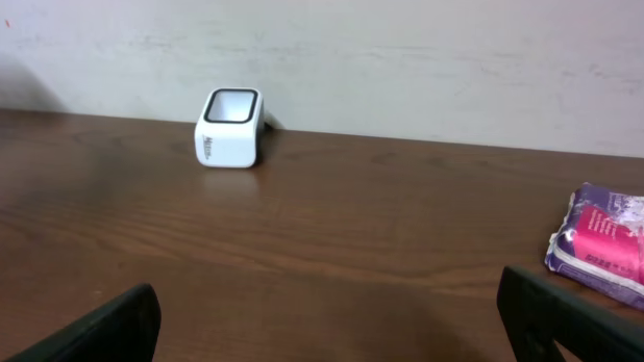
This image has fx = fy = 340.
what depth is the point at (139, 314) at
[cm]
Maybe 8.4 cm.
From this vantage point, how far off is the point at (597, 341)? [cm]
Depth: 6.1 cm.
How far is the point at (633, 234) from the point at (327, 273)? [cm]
roughly 27.3 cm
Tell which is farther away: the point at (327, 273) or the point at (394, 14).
That's the point at (394, 14).
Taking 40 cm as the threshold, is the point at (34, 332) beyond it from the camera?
Nope.
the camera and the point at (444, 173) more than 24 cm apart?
Yep.
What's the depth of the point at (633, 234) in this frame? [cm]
Close to 29.8 cm.
